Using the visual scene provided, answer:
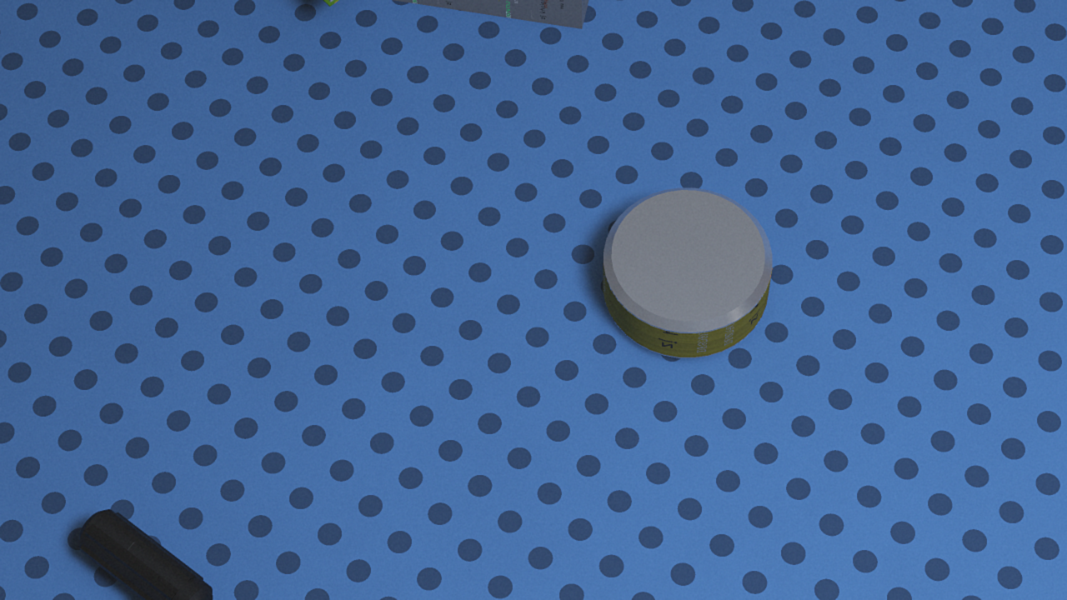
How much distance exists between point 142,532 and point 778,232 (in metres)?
0.361

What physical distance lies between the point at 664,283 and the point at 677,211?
0.043 meters

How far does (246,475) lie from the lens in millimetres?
1094

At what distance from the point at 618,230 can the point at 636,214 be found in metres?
0.013

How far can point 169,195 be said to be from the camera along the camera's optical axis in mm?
1177

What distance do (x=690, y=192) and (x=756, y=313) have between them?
7.2 cm

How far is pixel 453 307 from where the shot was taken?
44.85 inches

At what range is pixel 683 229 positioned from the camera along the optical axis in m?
1.119

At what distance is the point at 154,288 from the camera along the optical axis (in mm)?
1148

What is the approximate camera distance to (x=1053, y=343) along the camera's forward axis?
3.681 ft

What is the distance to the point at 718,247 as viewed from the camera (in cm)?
111.3

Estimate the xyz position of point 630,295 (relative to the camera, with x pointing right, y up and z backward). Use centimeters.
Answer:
(4.8, 0.2, -110.0)

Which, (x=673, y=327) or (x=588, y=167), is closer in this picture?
(x=673, y=327)

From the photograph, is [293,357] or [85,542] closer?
[85,542]

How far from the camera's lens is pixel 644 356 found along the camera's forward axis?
1123mm

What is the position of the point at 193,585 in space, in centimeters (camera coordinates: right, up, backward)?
(-15.9, -13.4, -104.1)

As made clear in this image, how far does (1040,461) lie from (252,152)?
44.1cm

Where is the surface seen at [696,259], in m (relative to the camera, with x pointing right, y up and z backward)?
(0.082, 0.020, -1.110)

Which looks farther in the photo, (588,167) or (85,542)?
(588,167)

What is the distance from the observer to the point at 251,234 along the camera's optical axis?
116.4 cm
